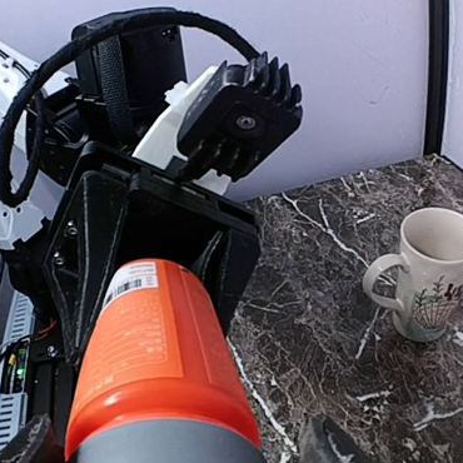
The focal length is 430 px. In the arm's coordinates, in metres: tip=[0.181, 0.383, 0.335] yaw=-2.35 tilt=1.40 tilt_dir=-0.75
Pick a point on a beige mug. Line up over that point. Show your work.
Beige mug: pixel (439, 239)
Where the gripper would land: (181, 438)
Offset right in the image ≈ 0.259 m
Offset up in the image ≈ 0.287 m
Image right, in the arm's axes = (cos(yaw), sin(yaw)) = (cos(-2.35), sin(-2.35)) = (-0.703, -0.711)
Image up, in the arm's axes = (-sin(yaw), cos(yaw)) = (0.711, -0.703)
Move = offset right · image right + offset up · image up = 0.259 · (-0.703, -0.711) + 0.287 · (0.711, -0.703) = (0.022, -0.386) m
New position = tip + move = (0.181, 0.383) + (0.022, -0.386) = (0.203, -0.003) m
Length of the move = √(0.022² + (-0.386)²) = 0.387 m
Lined up before moving (within 0.02 m)? 0.387 ≥ 0.02, so no
